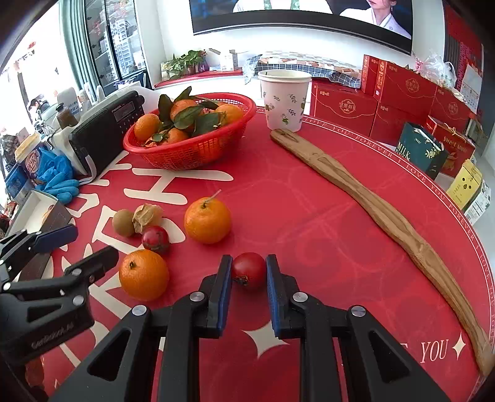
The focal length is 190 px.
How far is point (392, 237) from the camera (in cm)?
13.3
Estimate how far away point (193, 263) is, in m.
0.14
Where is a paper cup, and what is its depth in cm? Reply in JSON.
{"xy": [284, 88], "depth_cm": 19.7}
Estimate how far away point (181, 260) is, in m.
0.14
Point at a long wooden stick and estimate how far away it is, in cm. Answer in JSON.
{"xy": [382, 212], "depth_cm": 14.4}
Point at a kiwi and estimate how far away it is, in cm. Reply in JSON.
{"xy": [122, 225], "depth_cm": 14.2}
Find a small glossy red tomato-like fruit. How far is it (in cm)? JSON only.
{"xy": [248, 265], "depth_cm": 10.7}
